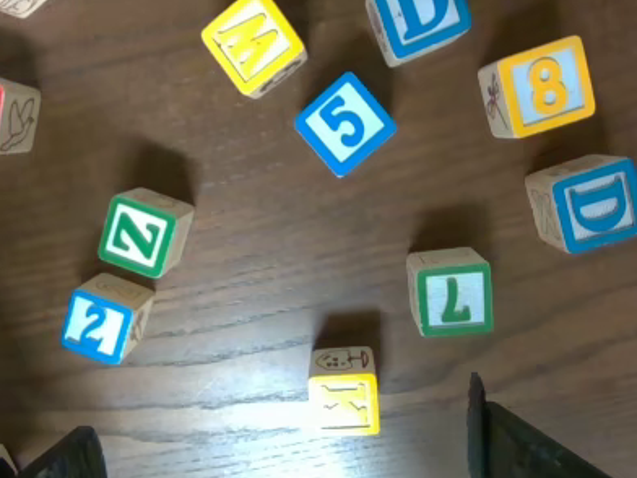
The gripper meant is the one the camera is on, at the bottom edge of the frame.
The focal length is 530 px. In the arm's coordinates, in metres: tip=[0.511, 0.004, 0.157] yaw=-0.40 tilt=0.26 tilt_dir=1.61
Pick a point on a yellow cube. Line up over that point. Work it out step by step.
Yellow cube: pixel (343, 374)
Going straight down, the gripper lands at: (310, 272)
Error right in the picture ~ 0.017 m
Error up in the picture ~ -0.040 m
Picture right, in the arm's axes = (cos(yaw), sin(yaw)) = (cos(-0.40), sin(-0.40)) = (0.921, -0.389)
Picture up, in the arm's axes = (-sin(yaw), cos(yaw)) = (0.389, 0.921)
Move = error right * picture right + error up * picture up = 0.017 * (0.921, -0.389) + (-0.040) * (0.389, 0.921) = (0.000, -0.043) m
New position = tip + move = (0.511, 0.004) + (0.000, -0.043) = (0.511, -0.039) m
Distance to move = sqrt(0.000**2 + (-0.043)**2) = 0.043 m
Lined up before the move (within 0.02 m)? 0.043 >= 0.02, so no
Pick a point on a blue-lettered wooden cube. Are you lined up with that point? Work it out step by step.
Blue-lettered wooden cube: pixel (346, 126)
Going straight down, the gripper lands at: (310, 272)
Error right in the picture ~ 0.015 m
Error up in the picture ~ 0.066 m
Picture right, in the arm's axes = (cos(yaw), sin(yaw)) = (cos(-0.40), sin(-0.40)) = (0.921, -0.389)
Picture up, in the arm's axes = (-sin(yaw), cos(yaw)) = (0.389, 0.921)
Move = error right * picture right + error up * picture up = 0.015 * (0.921, -0.389) + 0.066 * (0.389, 0.921) = (0.039, 0.055) m
New position = tip + move = (0.511, 0.004) + (0.039, 0.055) = (0.550, 0.059) m
Distance to move = sqrt(0.039**2 + 0.055**2) = 0.067 m
Lined up (within 0.02 m)? 0.067 >= 0.02, so no
